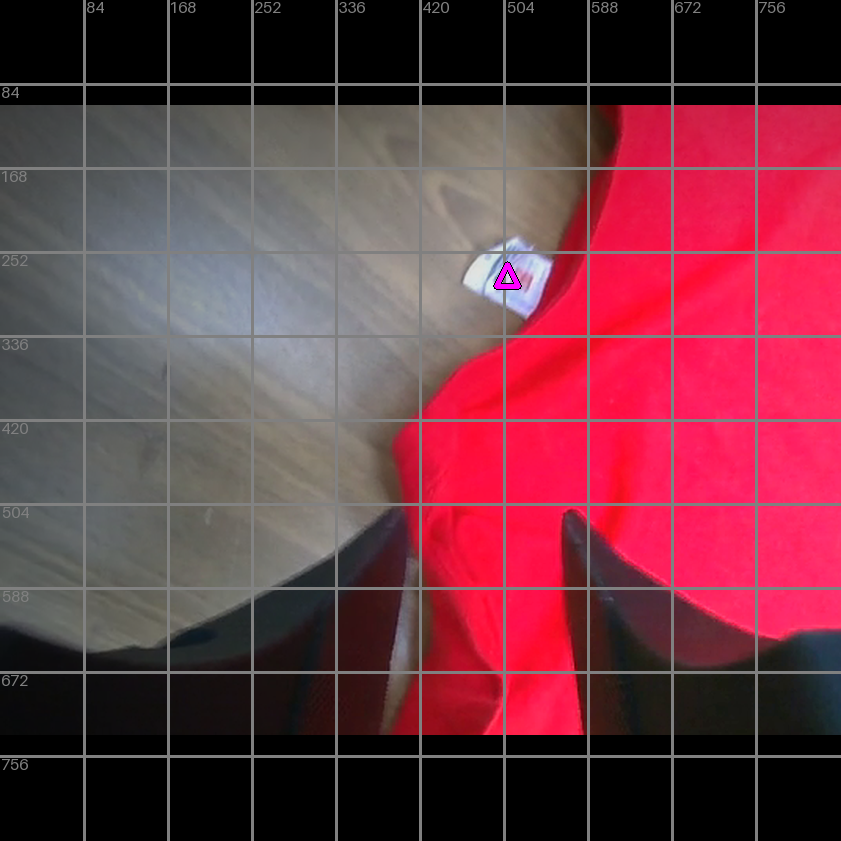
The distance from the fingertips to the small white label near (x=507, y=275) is 11.8cm.
